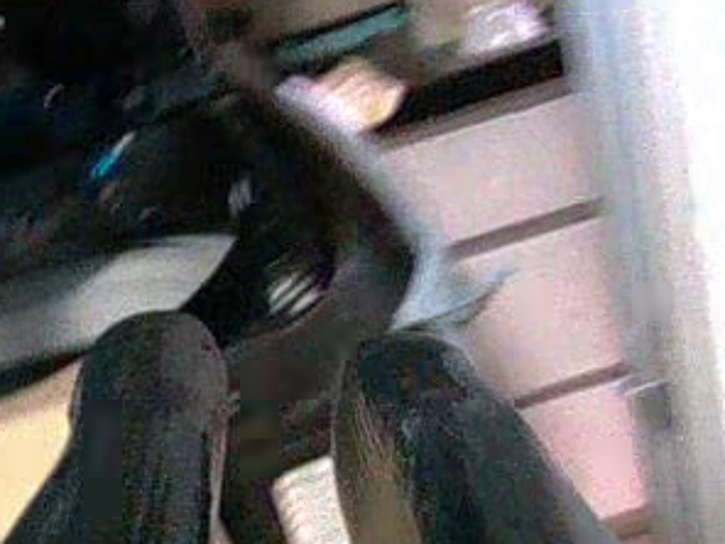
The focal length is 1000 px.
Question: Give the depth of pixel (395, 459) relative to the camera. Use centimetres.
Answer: 7.8 cm.

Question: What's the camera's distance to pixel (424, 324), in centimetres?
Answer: 43.4 cm.

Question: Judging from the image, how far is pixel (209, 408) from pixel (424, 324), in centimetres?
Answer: 35.3 cm.

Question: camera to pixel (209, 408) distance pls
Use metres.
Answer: 0.084 m.

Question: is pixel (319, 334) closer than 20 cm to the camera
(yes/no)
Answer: No.

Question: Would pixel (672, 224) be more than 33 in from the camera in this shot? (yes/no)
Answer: No.

